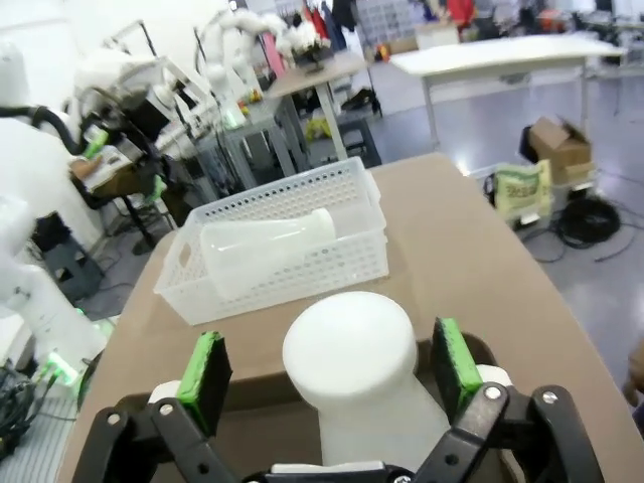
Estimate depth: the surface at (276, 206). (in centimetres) 57.1
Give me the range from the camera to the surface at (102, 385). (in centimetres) 40.9
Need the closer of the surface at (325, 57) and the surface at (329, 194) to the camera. surface at (329, 194)
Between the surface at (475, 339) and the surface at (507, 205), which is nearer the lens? surface at (475, 339)
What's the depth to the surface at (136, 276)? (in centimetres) 256.3
